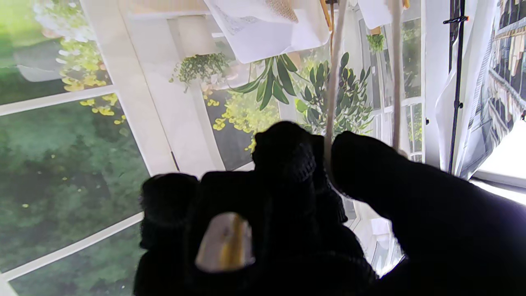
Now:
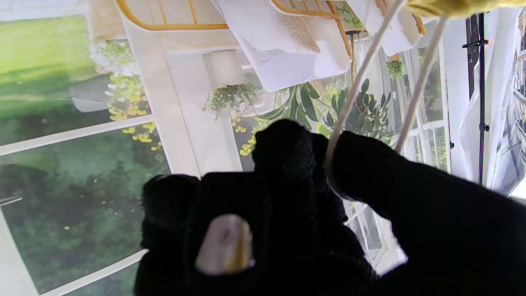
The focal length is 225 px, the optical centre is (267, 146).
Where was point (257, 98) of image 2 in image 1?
[230, 69]
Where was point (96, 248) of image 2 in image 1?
[60, 225]
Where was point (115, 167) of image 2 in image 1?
[75, 141]
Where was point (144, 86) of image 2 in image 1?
[101, 53]
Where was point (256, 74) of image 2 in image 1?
[228, 43]
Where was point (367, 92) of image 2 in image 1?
[346, 66]
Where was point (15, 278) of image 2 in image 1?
out of view
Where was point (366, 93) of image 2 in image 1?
[346, 67]
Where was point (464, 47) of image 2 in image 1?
[445, 22]
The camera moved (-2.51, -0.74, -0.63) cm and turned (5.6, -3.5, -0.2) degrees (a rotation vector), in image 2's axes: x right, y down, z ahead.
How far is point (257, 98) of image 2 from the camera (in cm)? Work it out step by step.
Same point in image 1: (230, 69)
Lens distortion: small
With the camera's turn undone = (230, 69) rotated by (-5.6, 3.5, 0.2) degrees = (245, 93)
Disparity in x = 245 - 257 = -12 px
Pixels from centre = 245 - 267 = -22 px
Depth = (focal length * move right - pixels from centre * move ahead) / disparity = (225 * (-2.51) - (-22) * (-0.63)) / (-12) = (-564.75 - 13.86) / (-12) = -578.61 / (-12) = 48.2 cm
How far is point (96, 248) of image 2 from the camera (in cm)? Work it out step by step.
Same point in image 1: (60, 225)
Lens distortion: small
With the camera's turn undone = (60, 225) rotated by (-5.6, 3.5, 0.2) degrees = (76, 245)
Disparity in x = 76 - 96 = -20 px
Pixels from centre = 76 - 267 = -191 px
Depth = (focal length * move right - pixels from centre * move ahead) / disparity = (225 * (-2.51) - (-191) * (-0.63)) / (-20) = (-564.75 - 120.33) / (-20) = -685.08 / (-20) = 34.3 cm
